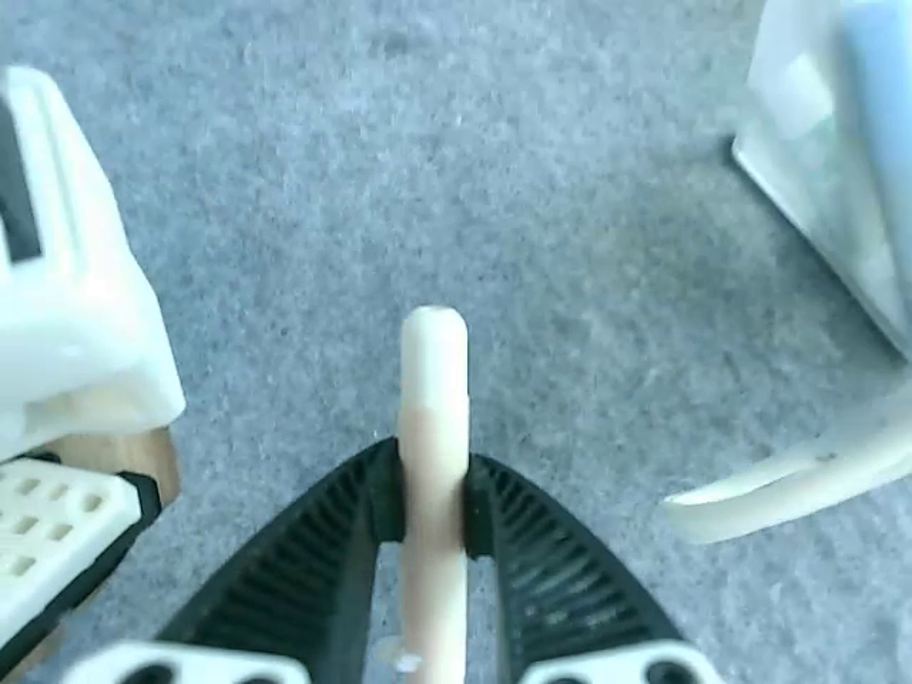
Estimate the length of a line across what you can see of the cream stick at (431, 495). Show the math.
Actual size ≈ 1.1 cm
Edges: (405, 495), (462, 495)
Size in pixels = 462 - 405 = 57 px
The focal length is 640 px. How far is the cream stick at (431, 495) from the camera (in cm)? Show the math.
Depth = focal length * actual size / size in pixels = 640 * 1.1 / 57 = 12.4 cm
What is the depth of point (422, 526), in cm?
12.2
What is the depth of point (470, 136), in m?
0.258
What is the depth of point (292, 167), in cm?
23.9
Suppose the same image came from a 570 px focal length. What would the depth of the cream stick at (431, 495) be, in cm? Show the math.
Depth = focal length * actual size / size in pixels = 570 * 1.1 / 57 = 11.0 cm
